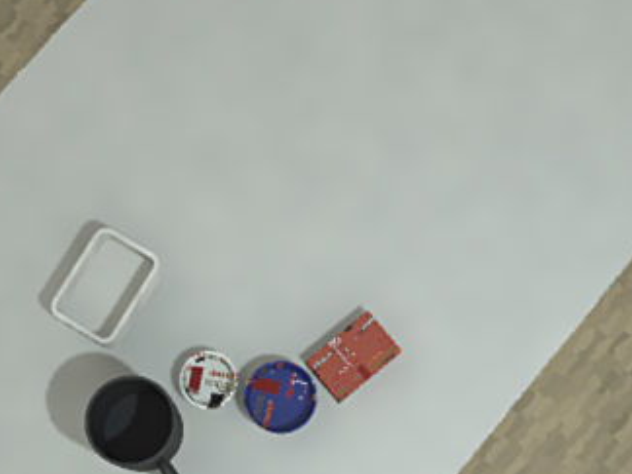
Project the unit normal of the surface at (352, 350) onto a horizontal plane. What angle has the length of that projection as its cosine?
90 deg
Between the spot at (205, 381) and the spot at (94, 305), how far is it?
0.131 m
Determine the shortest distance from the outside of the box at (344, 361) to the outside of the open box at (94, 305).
0.164 m
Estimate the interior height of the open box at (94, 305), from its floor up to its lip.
0.029 m
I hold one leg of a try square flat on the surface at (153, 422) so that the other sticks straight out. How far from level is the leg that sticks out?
90 deg
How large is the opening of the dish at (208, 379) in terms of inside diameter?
0.049 m
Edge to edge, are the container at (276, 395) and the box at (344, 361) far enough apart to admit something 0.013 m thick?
no
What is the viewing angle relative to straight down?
14 deg
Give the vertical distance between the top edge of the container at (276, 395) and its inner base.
0.022 m
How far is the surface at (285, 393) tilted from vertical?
90 deg
